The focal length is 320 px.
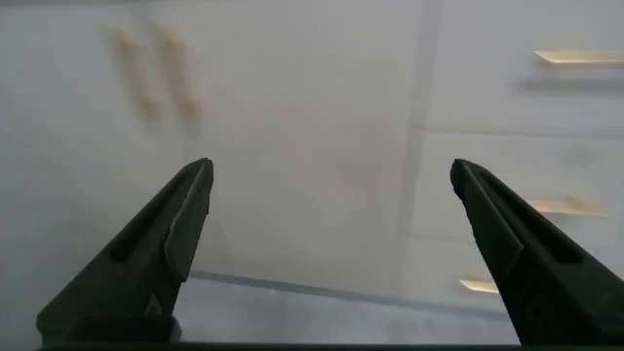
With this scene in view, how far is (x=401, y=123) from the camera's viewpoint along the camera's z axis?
46.1 cm

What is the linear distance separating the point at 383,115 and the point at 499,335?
24.34 inches

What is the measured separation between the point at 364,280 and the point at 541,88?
50.4 cm

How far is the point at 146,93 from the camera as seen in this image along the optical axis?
514mm

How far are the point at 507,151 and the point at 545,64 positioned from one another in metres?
0.126

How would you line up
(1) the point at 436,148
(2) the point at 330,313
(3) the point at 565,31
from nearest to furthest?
(3) the point at 565,31
(1) the point at 436,148
(2) the point at 330,313

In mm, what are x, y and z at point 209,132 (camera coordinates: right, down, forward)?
(-175, -73, 540)

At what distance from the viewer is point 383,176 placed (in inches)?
20.68

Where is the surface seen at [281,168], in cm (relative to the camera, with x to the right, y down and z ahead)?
(-5.3, -1.2, 56.0)

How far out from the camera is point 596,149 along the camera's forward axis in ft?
1.421

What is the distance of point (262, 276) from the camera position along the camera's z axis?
0.810 meters

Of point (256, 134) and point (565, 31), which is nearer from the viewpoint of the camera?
point (565, 31)

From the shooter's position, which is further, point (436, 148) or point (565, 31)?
point (436, 148)

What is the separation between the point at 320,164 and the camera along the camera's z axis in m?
0.535

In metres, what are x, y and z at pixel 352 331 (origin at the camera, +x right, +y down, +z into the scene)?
(0.098, 0.380, 0.764)

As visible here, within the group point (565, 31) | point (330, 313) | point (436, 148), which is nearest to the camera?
point (565, 31)

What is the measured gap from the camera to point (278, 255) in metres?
0.733

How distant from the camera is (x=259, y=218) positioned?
0.660 metres

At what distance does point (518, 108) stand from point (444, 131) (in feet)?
0.310

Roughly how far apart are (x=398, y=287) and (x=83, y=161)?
72.6cm

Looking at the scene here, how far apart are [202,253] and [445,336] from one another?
61.5 centimetres

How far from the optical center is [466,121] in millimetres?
440

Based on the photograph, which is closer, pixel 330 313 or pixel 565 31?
pixel 565 31
